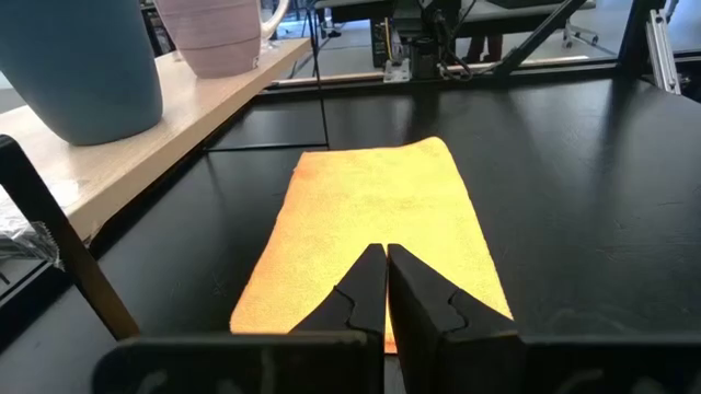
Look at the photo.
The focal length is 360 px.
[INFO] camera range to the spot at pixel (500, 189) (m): 0.37
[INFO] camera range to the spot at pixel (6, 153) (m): 0.11
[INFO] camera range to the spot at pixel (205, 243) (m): 0.34
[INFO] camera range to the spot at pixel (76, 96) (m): 0.17
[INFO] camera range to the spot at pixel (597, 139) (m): 0.43
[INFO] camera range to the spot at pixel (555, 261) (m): 0.27
